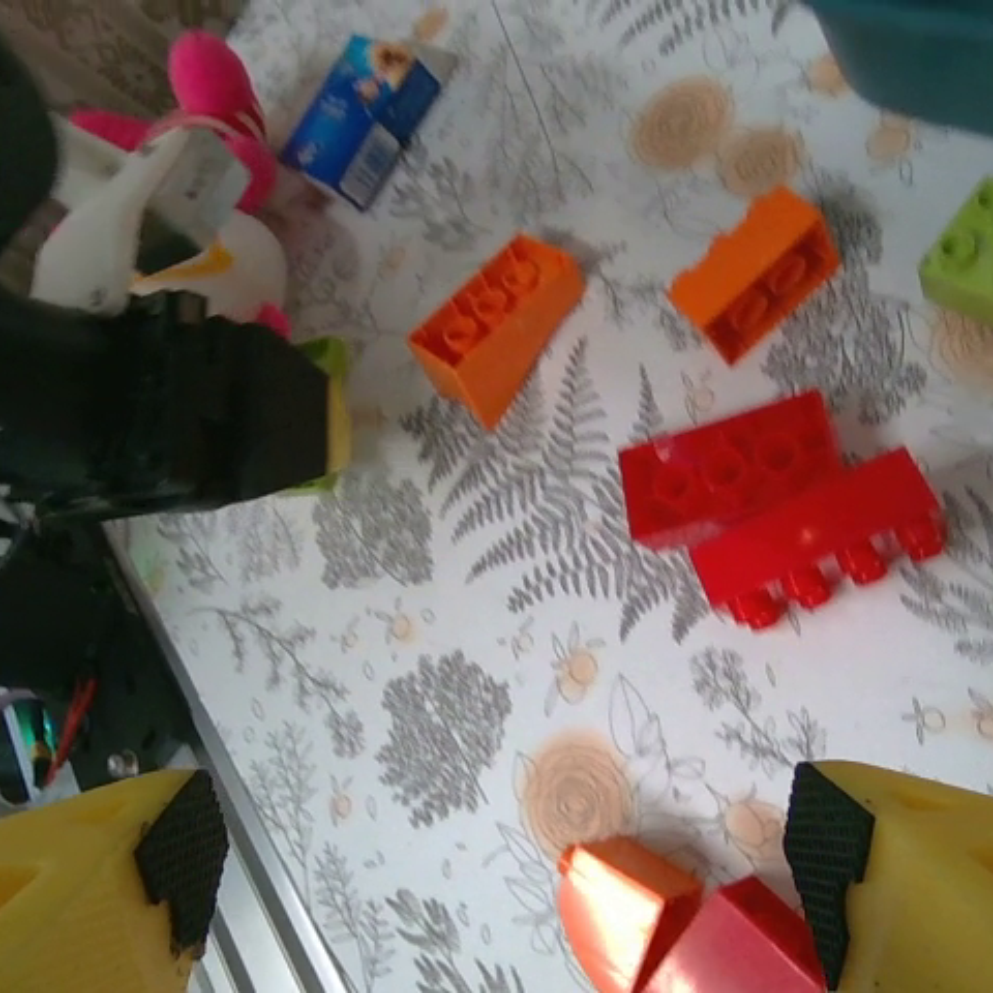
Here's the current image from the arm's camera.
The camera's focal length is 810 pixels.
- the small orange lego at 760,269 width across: 0.047 metres
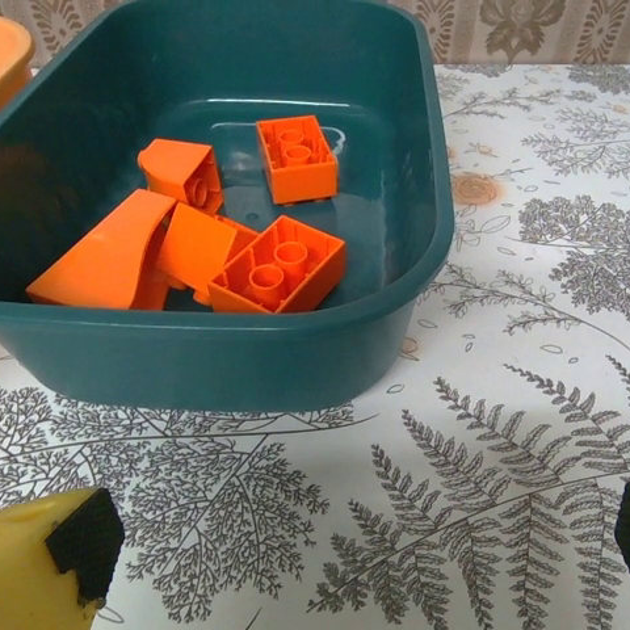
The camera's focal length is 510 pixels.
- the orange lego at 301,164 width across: 0.034 metres
